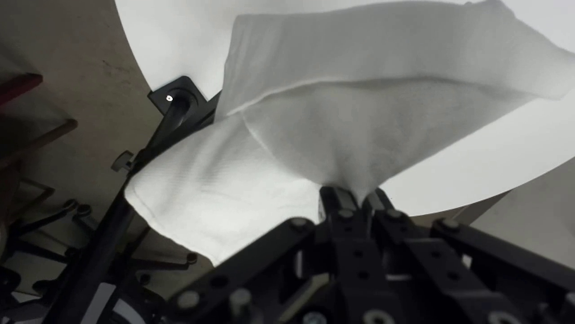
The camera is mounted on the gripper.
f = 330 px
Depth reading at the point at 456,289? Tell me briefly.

I'd estimate 8 cm.

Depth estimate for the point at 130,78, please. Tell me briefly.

It's about 142 cm away.

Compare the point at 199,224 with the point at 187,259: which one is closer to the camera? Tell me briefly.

Should be the point at 199,224.

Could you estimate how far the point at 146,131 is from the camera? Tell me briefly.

The point at 146,131 sits about 159 cm away.

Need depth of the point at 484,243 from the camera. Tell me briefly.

I'd say 11 cm.

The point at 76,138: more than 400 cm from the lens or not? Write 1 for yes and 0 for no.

0

